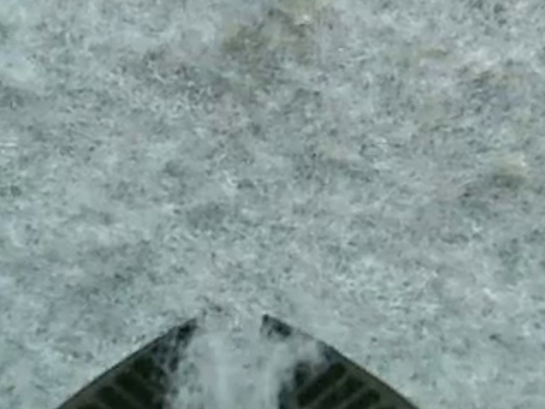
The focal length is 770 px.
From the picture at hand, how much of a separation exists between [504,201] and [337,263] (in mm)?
32

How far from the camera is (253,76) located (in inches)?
5.74

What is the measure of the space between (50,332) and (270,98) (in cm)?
5.9

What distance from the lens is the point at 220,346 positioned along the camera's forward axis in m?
0.13

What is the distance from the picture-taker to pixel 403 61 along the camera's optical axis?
0.14m

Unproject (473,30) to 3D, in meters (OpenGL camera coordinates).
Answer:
(0.037, 0.032, -0.146)

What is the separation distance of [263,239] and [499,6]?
62 millimetres

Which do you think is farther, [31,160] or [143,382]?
[31,160]

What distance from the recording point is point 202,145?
0.473 ft

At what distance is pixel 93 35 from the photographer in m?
0.15

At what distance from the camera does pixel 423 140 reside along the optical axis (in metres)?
0.14

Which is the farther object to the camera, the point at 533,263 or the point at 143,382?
the point at 533,263

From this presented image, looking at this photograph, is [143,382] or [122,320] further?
[122,320]

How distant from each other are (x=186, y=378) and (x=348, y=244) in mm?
39

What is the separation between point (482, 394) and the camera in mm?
137

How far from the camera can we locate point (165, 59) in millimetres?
146

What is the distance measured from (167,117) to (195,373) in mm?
49

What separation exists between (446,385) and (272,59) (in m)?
0.07

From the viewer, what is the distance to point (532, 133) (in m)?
0.14

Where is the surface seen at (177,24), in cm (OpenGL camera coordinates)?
(-1.8, 3.4, -14.7)

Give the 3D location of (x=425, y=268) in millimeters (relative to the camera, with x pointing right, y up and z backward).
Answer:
(28, -12, -141)
